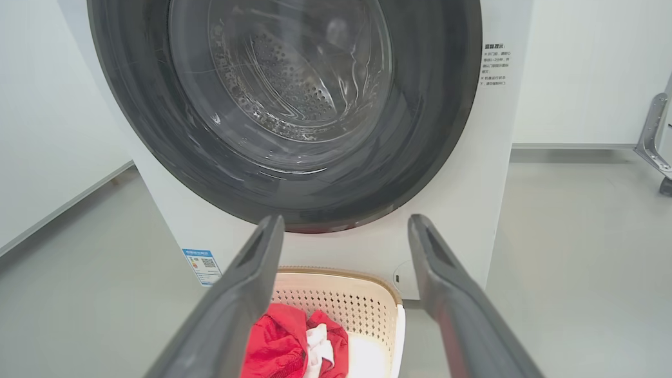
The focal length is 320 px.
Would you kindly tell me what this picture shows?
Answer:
The picture shows a robot gripper's view of a front-loading laundry machine with a basket of cloth items in front of it.
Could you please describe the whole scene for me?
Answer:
A white front-loading washing machine with a large round dark door stands on a grey floor, with pale panels behind it. In front of it is a cream basket with small holes, holding red and white cloth. Two blurry grey gripper fingers reach in from the bottom of the view.
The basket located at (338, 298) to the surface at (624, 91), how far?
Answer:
98.8 centimeters.
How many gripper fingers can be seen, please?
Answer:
There are two gripper fingers in view.
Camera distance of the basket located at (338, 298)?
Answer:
54.1 centimeters.
